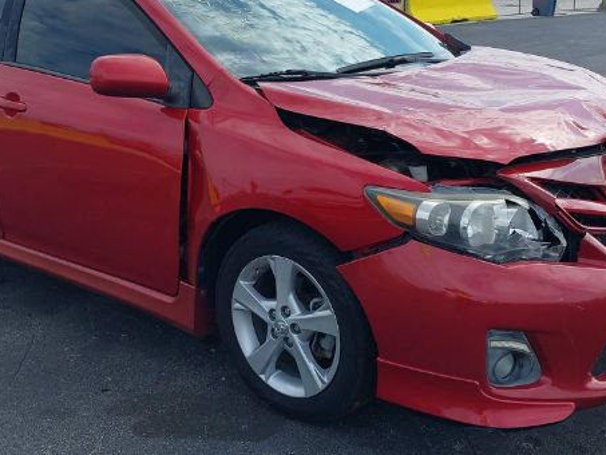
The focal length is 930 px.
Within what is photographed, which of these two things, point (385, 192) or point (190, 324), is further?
point (190, 324)

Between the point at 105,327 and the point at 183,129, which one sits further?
the point at 105,327

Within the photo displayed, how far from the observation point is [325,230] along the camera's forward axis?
3.07 meters

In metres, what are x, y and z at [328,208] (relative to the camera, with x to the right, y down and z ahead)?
(0.08, -0.06, 3.05)

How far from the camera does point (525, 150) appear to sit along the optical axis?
3.05 meters

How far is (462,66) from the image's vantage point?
408cm

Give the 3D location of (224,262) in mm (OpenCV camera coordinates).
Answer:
(-287, 127, 3398)

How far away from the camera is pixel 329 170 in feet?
10.1

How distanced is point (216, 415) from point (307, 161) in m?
1.02

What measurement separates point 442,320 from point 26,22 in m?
2.39

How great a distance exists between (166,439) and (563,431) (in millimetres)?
1393

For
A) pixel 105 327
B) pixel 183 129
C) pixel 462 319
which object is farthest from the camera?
pixel 105 327

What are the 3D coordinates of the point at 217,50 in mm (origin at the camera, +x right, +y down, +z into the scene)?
(-332, -688, 3576)

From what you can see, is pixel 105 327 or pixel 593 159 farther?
pixel 105 327

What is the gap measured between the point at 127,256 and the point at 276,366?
769 mm

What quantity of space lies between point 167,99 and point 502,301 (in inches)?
57.9

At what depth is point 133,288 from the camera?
3744 mm

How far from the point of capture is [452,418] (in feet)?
9.72

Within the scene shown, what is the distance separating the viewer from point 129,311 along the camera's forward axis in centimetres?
439

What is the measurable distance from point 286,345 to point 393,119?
88 cm

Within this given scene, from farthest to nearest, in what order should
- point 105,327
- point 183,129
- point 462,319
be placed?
point 105,327 > point 183,129 > point 462,319

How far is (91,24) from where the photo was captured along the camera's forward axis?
12.7 feet

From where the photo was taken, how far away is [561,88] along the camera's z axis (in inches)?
147
